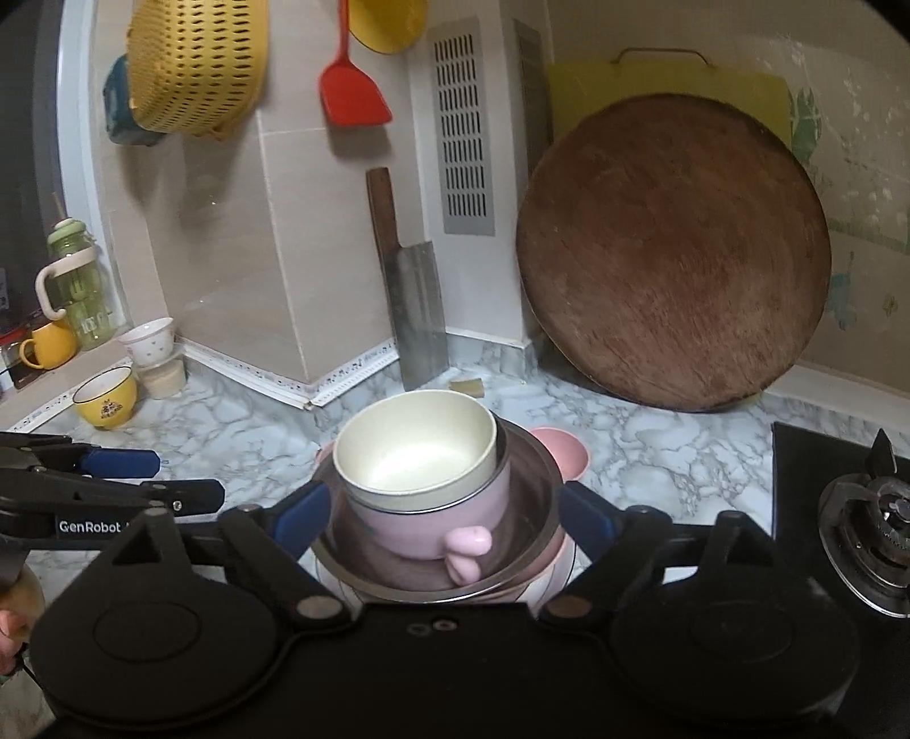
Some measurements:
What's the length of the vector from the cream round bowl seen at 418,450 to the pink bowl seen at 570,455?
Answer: 0.135 metres
